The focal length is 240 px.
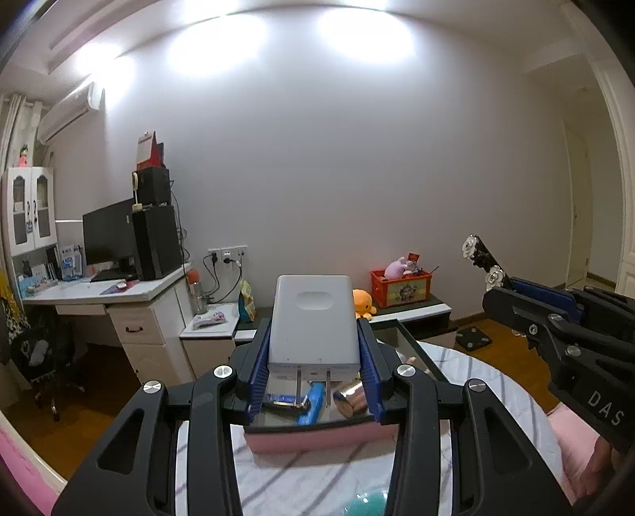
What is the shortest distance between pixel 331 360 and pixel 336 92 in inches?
62.21

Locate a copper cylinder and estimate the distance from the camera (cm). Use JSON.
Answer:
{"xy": [349, 398], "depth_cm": 29.2}

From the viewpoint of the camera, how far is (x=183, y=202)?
1.308 meters

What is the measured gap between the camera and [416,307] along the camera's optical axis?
1.267 m

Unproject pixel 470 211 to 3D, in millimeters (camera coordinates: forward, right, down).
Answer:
(1480, 1154, -362)

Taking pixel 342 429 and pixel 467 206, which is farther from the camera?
pixel 467 206

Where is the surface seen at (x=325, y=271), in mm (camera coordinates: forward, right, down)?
(1474, 82, 61)

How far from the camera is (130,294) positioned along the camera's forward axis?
853 mm

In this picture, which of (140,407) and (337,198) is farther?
(337,198)

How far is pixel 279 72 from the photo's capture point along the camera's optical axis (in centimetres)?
117.6

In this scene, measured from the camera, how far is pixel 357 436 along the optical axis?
0.246 meters

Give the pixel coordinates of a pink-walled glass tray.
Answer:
(313, 438)

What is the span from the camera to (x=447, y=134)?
134.4 centimetres

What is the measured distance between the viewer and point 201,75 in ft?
3.690

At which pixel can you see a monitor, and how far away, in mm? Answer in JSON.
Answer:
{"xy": [111, 238], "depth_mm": 1146}

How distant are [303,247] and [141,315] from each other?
37.68 inches

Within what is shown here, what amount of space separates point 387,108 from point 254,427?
5.458 ft

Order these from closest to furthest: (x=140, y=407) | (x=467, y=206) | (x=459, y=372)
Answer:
(x=140, y=407), (x=459, y=372), (x=467, y=206)

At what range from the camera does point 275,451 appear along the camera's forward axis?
0.244 meters

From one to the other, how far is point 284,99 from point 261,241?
879 mm

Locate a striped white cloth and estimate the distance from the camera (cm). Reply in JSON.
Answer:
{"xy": [318, 472], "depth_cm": 21.3}

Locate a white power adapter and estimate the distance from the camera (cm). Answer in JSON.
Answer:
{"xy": [313, 319], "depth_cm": 10.5}
